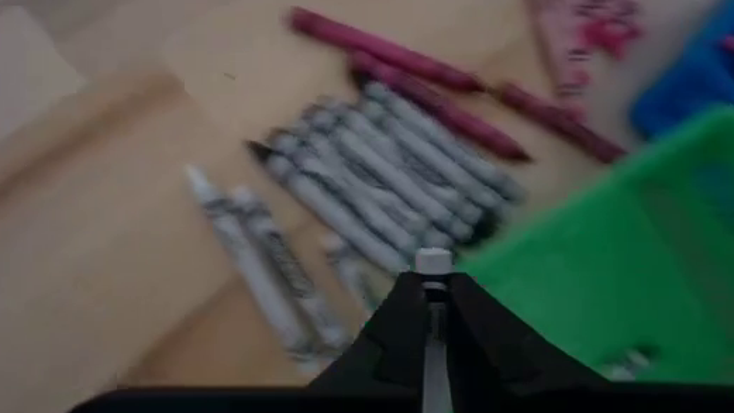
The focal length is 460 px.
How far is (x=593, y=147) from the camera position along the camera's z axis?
0.675ft

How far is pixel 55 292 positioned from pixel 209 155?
0.07 meters

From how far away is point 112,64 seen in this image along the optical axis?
184mm

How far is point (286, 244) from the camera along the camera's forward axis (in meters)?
0.18

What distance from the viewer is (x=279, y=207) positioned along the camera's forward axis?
7.14 inches

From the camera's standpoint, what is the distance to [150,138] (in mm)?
180

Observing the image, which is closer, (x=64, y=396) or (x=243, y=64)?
(x=64, y=396)

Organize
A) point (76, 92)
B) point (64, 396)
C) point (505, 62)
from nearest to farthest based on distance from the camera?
point (64, 396) → point (76, 92) → point (505, 62)

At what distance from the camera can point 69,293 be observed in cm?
16.3

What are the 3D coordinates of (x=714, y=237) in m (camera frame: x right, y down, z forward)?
(0.143, 0.013, 0.179)

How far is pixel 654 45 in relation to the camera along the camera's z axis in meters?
0.23

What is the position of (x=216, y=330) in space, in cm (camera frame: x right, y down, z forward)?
(-5.5, 4.5, 16.8)

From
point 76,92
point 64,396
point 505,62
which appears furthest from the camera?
point 505,62

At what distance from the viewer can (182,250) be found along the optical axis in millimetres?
172

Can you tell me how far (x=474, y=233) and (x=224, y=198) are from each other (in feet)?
0.33

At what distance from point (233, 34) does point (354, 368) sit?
17.1cm

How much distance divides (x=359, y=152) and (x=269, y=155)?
0.116 feet

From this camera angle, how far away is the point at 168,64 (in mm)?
187

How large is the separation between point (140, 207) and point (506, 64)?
0.17m

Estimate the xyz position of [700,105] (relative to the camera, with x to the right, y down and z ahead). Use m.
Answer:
(0.132, -0.040, 0.173)

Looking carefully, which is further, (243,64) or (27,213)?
(243,64)

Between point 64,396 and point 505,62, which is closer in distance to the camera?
point 64,396

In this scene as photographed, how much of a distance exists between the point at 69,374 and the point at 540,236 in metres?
0.16
